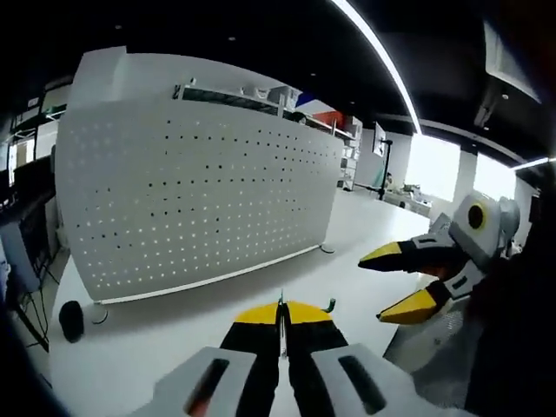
deeper object, the spot at (x=177, y=215) vs the spot at (x=258, y=160) - the spot at (x=258, y=160)
the spot at (x=201, y=95) to the spot at (x=310, y=175) dist - 237 centimetres
the spot at (x=291, y=329) distance from lens - 7 centimetres
the spot at (x=433, y=154) / the spot at (x=291, y=329) distance - 594 centimetres
the spot at (x=433, y=154) camera range - 367 centimetres
depth gap the spot at (x=201, y=95) vs the spot at (x=310, y=175) - 144 centimetres
